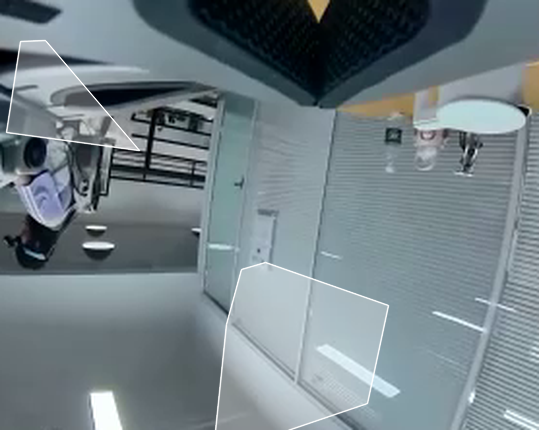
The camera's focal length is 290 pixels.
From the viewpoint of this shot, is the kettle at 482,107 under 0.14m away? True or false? false
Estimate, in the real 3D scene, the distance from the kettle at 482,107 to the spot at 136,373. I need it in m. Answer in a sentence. In the real scene, the kettle at 482,107 and the spot at 136,373 are separated by 4.2m, point to point.
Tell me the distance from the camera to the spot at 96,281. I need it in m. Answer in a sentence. The distance from the camera to the spot at 96,281 is 3.1m.
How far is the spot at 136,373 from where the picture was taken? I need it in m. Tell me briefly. Measured from the camera, the spot at 136,373 is 3.4m away.
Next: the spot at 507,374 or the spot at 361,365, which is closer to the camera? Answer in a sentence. From the camera's viewpoint, the closer of the spot at 507,374 and the spot at 361,365 is the spot at 507,374.
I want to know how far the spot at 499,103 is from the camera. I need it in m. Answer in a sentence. From the viewpoint of this photo, the spot at 499,103 is 0.3m away.
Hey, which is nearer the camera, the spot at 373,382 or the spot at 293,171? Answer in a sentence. Of the spot at 293,171 and the spot at 373,382, the one nearer the lens is the spot at 373,382.
